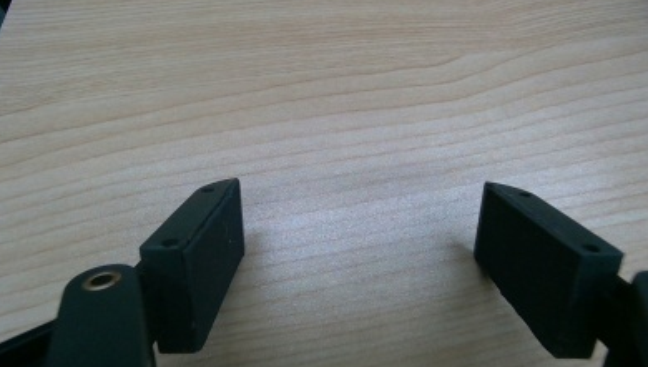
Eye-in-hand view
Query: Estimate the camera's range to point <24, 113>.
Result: 13.5 centimeters.
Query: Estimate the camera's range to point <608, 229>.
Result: 11.3 centimeters.
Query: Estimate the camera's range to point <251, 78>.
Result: 14.3 centimeters.
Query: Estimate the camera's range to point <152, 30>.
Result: 15.6 centimeters.
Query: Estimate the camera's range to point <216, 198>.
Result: 8.3 centimeters.
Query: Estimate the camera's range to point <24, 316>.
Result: 10.0 centimeters.
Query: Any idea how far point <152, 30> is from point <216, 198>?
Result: 11.3 centimeters.
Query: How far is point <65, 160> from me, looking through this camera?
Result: 12.5 centimeters.
